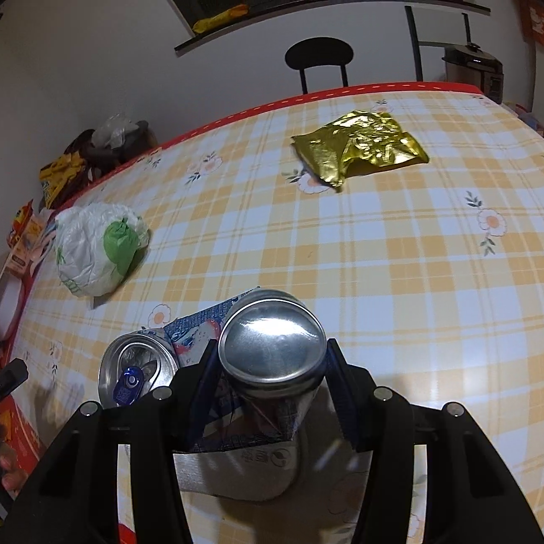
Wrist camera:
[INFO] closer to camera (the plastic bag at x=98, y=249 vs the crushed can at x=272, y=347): the crushed can
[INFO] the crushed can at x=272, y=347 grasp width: 4.7 centimetres
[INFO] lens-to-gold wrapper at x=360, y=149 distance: 22.0 centimetres
